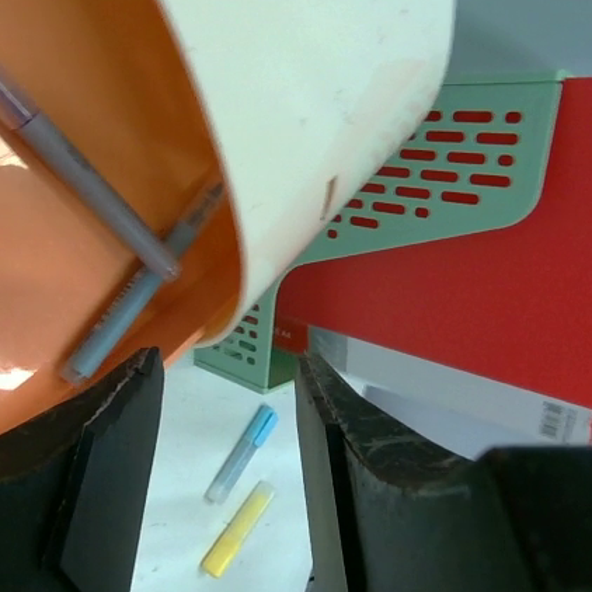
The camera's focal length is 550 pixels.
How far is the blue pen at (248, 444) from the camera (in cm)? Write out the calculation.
Real size ≈ 11.9 cm
Edges: (212, 503), (271, 409)
Size in pixels = √((271 − 212)² + (503 − 409)²) = 111 px
Distance = focal length × real size ÷ size in pixels = 550 × 11.9 ÷ 111 = 59.0 cm
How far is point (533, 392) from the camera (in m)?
0.374
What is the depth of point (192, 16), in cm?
13.6
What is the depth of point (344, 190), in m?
0.231
